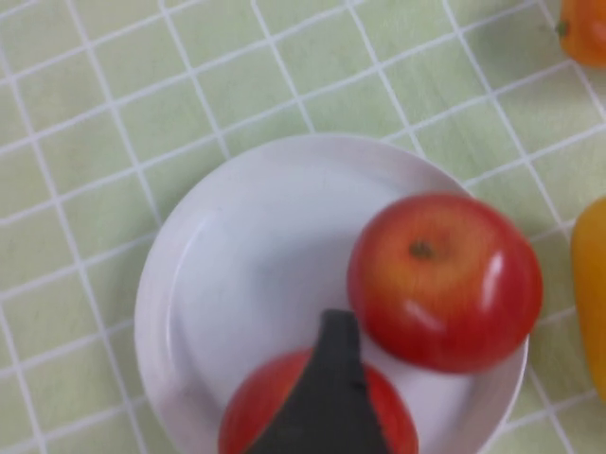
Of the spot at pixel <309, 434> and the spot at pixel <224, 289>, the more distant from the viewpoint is the spot at pixel <224, 289>.
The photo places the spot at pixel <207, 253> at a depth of 30.9 centimeters.
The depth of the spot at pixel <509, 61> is 31.7 centimeters.
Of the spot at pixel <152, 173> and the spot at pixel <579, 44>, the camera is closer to the spot at pixel <579, 44>.
